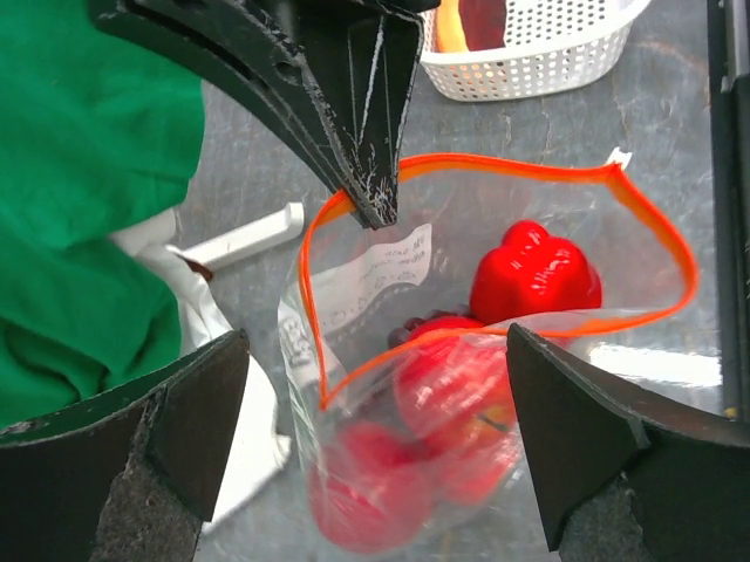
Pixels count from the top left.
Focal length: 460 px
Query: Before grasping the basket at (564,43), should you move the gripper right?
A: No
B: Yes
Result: B
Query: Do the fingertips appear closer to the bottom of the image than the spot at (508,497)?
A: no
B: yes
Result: A
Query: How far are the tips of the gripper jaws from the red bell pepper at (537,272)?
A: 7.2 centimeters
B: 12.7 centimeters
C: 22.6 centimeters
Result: B
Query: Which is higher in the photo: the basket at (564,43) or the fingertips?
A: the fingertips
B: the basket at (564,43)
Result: B
